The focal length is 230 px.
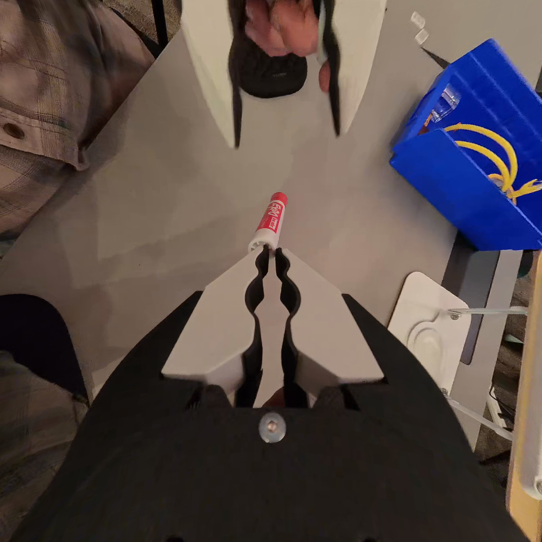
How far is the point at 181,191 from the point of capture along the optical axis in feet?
1.000

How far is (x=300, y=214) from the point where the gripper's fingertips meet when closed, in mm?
217

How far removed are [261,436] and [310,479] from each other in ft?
0.039

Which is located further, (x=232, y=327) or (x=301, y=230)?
(x=301, y=230)

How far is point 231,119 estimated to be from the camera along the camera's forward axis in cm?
11.9

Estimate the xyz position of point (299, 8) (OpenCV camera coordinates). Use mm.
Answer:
(17, -160, 139)

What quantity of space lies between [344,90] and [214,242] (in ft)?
0.778

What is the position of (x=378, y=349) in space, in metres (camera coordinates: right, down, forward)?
(0.034, 0.025, 0.072)

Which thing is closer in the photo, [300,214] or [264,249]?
[264,249]

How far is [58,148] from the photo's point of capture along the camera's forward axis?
0.726ft

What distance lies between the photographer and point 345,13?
0.322 ft

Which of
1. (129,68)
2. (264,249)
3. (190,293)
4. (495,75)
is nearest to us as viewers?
(264,249)

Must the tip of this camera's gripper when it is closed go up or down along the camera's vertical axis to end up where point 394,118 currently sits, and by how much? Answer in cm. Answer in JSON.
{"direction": "up", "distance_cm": 26.7}

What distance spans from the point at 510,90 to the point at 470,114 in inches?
2.24

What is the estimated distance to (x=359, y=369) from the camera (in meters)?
0.066

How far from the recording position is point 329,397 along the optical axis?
5.8cm

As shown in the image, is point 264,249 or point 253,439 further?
point 264,249

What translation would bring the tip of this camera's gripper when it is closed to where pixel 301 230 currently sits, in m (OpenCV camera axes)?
(0.047, -0.048, 0.198)

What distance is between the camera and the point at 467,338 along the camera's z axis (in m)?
0.429

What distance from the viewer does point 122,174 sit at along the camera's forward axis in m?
0.286

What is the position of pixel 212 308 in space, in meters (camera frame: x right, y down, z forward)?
(-0.022, 0.014, 0.086)

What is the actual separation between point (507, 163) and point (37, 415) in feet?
2.667

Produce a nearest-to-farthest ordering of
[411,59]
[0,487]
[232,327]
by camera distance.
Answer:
[232,327], [0,487], [411,59]

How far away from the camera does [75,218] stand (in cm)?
26.7

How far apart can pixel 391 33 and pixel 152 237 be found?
0.580m

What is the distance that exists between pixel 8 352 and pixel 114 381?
0.872ft

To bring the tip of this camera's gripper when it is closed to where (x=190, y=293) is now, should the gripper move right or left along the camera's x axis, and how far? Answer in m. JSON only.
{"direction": "left", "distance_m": 0.105}
